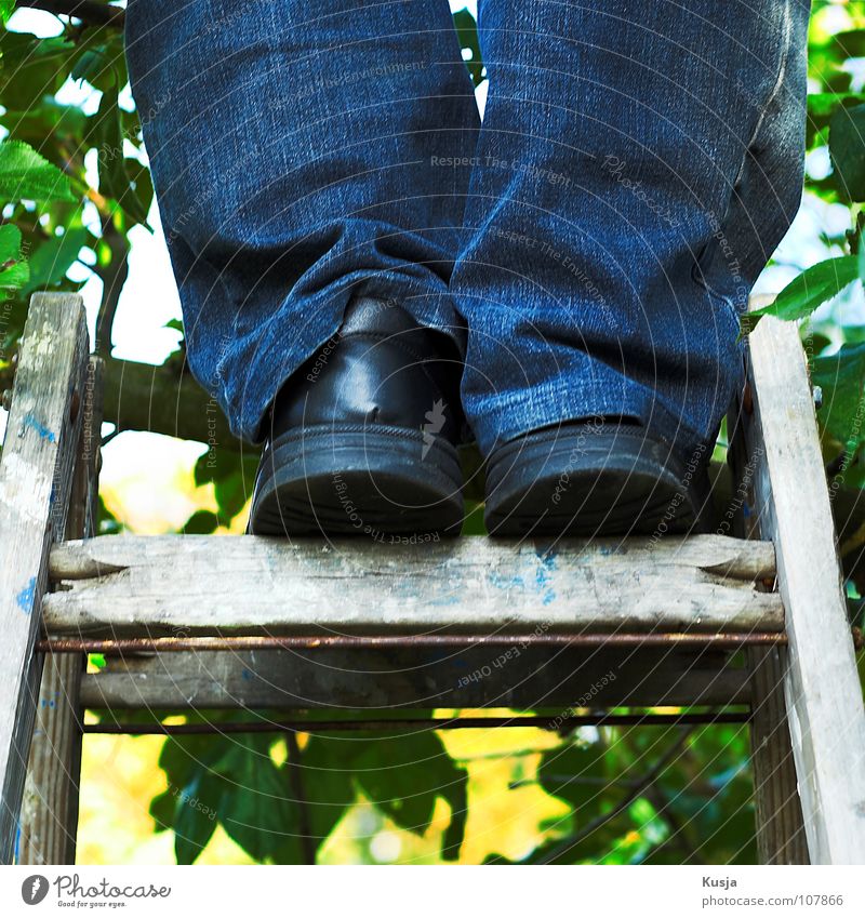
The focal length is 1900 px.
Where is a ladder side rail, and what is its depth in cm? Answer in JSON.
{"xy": [62, 680], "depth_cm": 80.7}
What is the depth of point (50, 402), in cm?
75.9
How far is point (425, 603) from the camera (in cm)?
70.3
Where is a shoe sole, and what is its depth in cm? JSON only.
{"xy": [593, 488], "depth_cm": 68.7}
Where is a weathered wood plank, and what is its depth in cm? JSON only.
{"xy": [407, 584], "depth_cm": 70.7}
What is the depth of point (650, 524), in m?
0.71
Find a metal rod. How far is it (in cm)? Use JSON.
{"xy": [410, 642], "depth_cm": 68.7}
